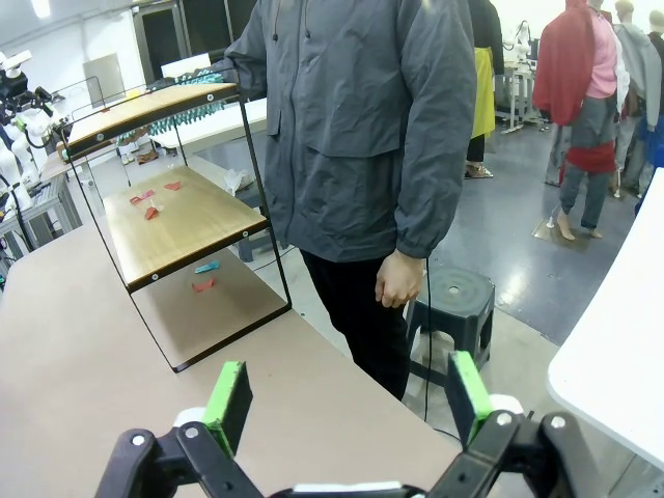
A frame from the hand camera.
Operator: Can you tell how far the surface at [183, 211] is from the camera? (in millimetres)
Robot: 551
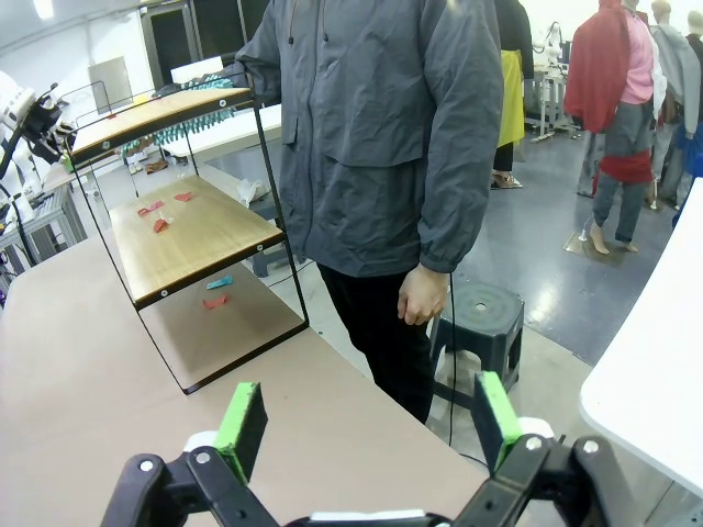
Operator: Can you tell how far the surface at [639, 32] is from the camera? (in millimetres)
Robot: 1310
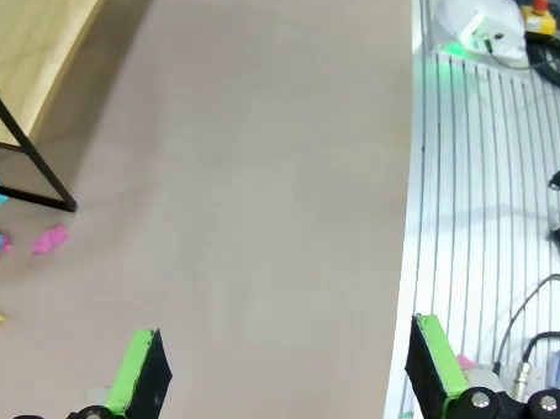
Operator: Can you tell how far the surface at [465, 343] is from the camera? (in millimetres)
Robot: 636
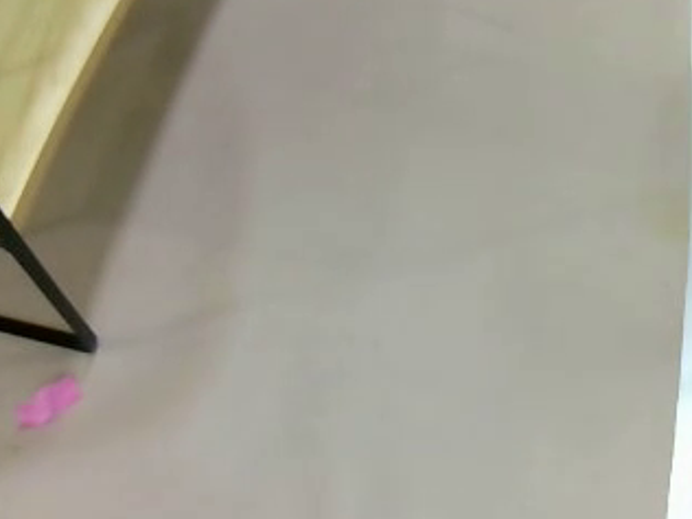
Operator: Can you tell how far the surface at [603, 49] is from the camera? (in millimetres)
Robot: 638
